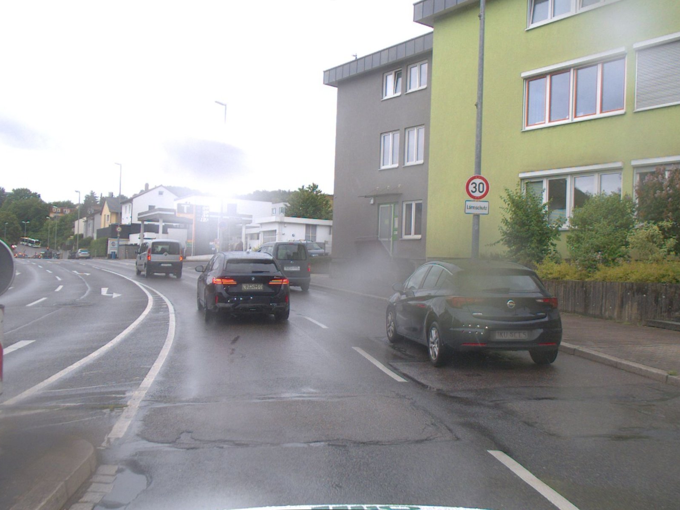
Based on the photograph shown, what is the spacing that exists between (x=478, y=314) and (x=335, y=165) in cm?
2777

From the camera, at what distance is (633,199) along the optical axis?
64.8 ft

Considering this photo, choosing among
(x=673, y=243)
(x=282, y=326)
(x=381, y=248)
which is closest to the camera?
(x=282, y=326)

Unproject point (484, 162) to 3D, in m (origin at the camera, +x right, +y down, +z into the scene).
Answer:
(5.13, -3.11, 24.38)

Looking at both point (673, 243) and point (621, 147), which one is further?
point (621, 147)

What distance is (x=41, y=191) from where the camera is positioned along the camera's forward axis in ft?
15.9

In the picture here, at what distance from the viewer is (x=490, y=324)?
882 cm

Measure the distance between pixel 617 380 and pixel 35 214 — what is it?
6.59 metres

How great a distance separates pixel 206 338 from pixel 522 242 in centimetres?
1065

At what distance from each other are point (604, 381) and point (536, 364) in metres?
0.84

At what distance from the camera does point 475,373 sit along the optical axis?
8.87m

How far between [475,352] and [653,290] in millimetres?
7527

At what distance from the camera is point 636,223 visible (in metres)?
18.3

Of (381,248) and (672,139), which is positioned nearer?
(672,139)

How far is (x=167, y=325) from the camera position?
1440 cm

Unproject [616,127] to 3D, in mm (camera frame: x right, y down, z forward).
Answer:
(8134, -3580, 20315)

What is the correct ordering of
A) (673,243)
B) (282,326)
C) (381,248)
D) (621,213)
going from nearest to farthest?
(282,326) < (673,243) < (621,213) < (381,248)

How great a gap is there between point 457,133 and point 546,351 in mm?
17596

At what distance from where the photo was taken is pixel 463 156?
25.2 m

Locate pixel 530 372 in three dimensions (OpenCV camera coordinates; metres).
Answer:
(2.45, 1.44, 8.88)

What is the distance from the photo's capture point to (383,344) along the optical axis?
11.8 metres

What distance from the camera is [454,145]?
25575mm
